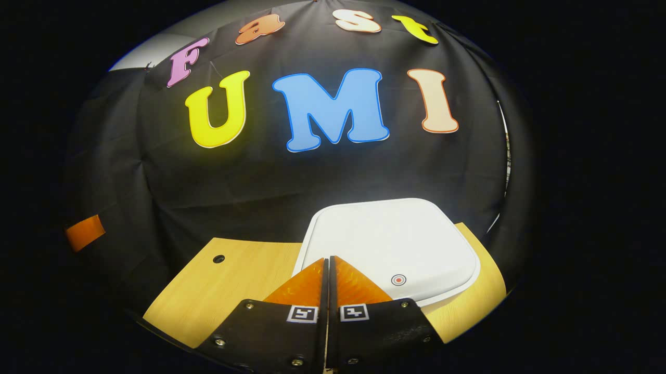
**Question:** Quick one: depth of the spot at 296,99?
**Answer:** 16.6 inches.

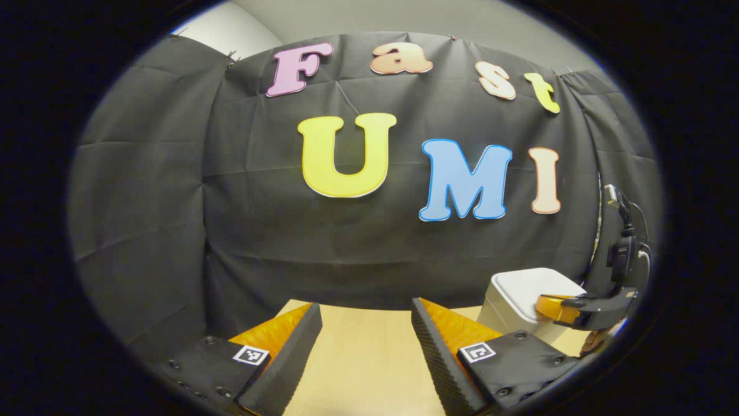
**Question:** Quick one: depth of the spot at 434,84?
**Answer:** 26.4 inches.

